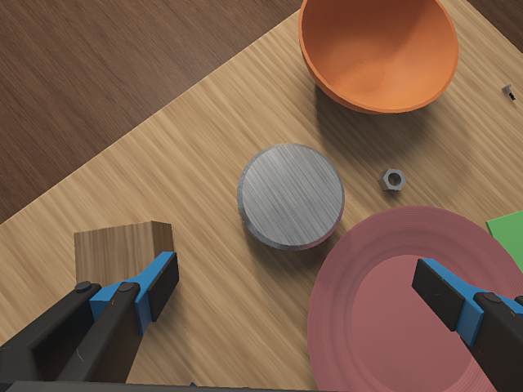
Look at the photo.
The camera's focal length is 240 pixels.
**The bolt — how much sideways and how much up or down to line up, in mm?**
right 242, up 97

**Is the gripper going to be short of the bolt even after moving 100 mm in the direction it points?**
yes

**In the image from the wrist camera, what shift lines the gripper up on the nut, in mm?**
right 108, up 15

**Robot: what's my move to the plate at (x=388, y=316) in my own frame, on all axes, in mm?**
right 91, down 93, forward 69

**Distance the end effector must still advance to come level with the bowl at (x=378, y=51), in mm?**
186

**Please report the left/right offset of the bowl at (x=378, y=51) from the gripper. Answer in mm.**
right 101

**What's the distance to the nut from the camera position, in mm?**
223

